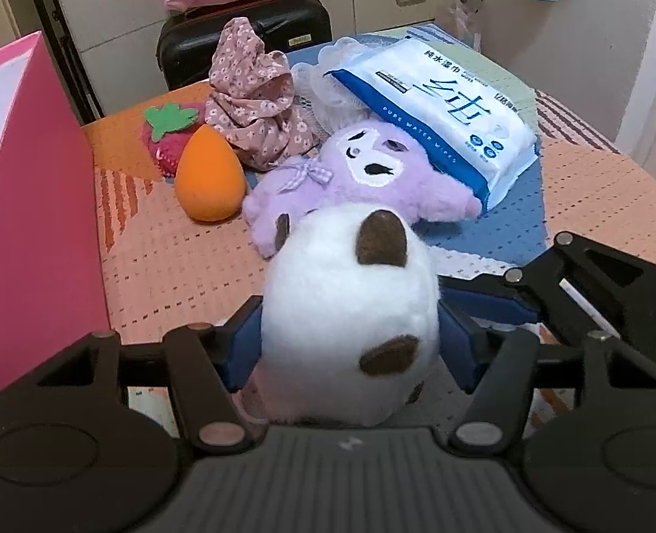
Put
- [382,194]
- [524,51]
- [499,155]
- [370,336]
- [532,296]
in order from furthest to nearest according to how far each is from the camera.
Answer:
[524,51]
[499,155]
[382,194]
[532,296]
[370,336]

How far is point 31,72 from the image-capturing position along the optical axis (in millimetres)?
185

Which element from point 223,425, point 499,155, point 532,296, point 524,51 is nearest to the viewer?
point 223,425

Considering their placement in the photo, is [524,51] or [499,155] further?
[524,51]

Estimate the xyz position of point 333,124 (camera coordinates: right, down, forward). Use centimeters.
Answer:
(0.3, -8.7, 26.0)

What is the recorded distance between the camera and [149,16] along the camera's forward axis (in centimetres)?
81.8

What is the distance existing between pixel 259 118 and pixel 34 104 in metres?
0.132

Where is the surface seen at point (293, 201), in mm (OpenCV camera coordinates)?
(-17, -32, 213)

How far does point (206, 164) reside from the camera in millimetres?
227

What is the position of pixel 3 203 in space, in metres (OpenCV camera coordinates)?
(-0.117, -0.018, 0.125)

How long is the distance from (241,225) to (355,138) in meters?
0.080

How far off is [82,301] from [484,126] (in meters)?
0.235

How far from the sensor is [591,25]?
2.230 feet

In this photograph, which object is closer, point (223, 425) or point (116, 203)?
point (223, 425)

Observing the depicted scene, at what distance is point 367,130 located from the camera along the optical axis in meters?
0.233

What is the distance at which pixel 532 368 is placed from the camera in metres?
0.084

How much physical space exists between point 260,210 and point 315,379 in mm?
115

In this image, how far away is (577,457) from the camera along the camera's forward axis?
0.172ft

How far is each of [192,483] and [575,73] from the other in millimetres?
1039

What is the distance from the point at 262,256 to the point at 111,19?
0.895m

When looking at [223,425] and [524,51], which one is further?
[524,51]

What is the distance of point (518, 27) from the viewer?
90.7 cm

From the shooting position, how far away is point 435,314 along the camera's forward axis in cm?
13.7
